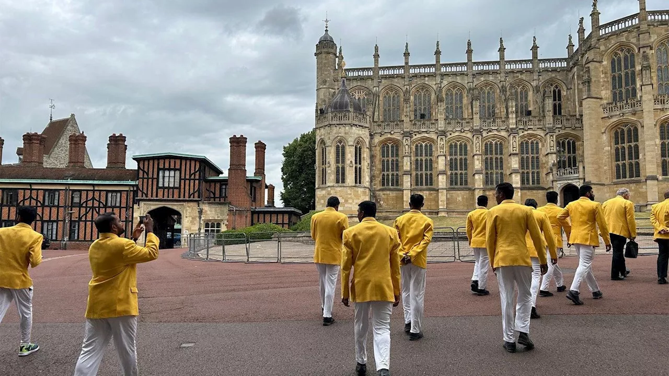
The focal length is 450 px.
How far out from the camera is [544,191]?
3922 centimetres

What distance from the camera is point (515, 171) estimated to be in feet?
126

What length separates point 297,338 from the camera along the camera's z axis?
625cm

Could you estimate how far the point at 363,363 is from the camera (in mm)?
4750

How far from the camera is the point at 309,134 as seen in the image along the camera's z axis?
5003cm

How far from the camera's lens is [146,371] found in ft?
16.8

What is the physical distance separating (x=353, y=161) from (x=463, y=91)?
1408cm

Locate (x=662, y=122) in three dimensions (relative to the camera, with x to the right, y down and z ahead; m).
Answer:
(24.34, -4.86, 33.09)

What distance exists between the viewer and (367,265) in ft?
16.0

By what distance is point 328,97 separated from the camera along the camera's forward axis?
43125 mm

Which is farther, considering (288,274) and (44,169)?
(44,169)

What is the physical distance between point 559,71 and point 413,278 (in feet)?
138

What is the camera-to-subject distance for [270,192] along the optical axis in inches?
1848

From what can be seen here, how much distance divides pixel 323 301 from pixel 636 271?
27.7 ft

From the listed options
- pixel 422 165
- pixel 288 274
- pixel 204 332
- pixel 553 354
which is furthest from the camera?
pixel 422 165

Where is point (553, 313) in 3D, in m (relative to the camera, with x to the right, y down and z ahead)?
(3.49, 2.01, 7.12)

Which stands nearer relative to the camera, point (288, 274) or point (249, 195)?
point (288, 274)

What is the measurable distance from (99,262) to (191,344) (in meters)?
2.30

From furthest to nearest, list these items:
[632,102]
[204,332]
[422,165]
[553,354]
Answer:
[422,165], [632,102], [204,332], [553,354]

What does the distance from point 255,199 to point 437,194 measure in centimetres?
1629

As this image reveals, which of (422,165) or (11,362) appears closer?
(11,362)

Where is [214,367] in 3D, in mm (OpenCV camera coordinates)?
(-1377, 2068, 5129)

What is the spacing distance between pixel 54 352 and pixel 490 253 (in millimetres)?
5826
